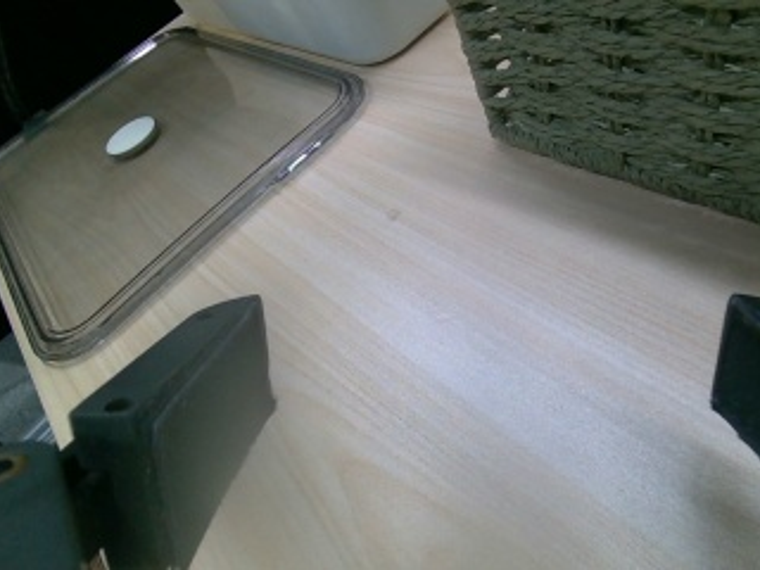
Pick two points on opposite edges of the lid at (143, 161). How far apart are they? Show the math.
True span ≈ 20.7 cm
Opposite edges: (8, 281), (270, 50)
Apparent span = √((270 − 8)² + (281 − 50)²) = 349 px
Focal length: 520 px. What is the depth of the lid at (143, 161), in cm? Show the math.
Distance = focal length × true span ÷ apparent span = 520 × 20.7 ÷ 349 = 30.8 cm
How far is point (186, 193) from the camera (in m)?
0.28
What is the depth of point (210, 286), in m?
0.22
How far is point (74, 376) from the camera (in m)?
0.22
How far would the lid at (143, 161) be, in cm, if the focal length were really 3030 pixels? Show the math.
Distance = focal length × true span ÷ apparent span = 3030 × 20.7 ÷ 349 = 179.7 cm
